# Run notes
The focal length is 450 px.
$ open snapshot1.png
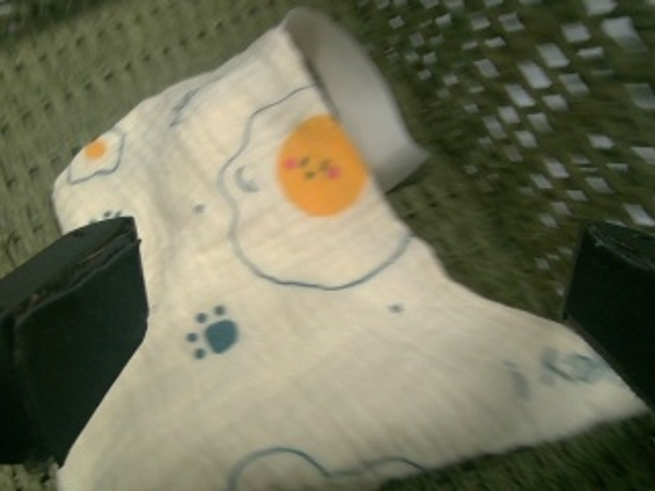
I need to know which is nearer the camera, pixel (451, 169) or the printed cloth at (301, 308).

The printed cloth at (301, 308).

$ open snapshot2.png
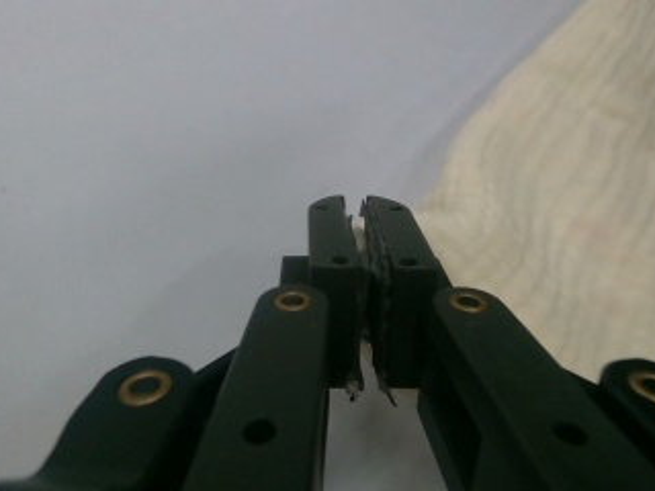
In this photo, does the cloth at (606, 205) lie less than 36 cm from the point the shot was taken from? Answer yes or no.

Yes.

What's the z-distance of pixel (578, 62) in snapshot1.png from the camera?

11.4 cm.

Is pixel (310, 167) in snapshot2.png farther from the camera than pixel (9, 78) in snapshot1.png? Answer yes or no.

No.

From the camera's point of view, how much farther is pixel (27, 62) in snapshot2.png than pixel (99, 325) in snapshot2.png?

4.8 cm.

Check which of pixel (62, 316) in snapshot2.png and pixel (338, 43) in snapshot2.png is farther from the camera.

Pixel (338, 43) in snapshot2.png.

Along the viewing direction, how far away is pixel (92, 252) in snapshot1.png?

7.7 cm.

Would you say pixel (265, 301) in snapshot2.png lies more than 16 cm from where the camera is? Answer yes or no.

No.

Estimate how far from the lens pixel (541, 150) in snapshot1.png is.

14.1 cm.

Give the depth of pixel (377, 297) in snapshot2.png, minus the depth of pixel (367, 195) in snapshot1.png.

-7.0 cm.

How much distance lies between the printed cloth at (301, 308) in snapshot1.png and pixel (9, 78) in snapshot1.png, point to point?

18.6 cm.

